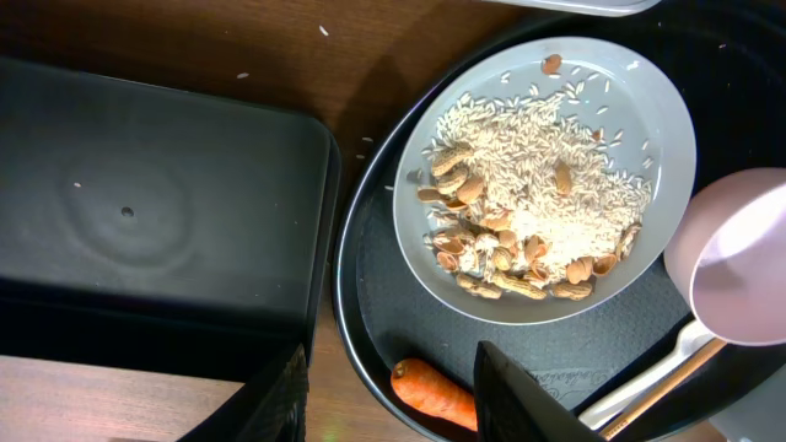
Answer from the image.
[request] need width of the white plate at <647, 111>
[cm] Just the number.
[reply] 18.4
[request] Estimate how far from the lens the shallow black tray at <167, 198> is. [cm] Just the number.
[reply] 26.0
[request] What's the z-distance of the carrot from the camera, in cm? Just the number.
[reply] 29.5
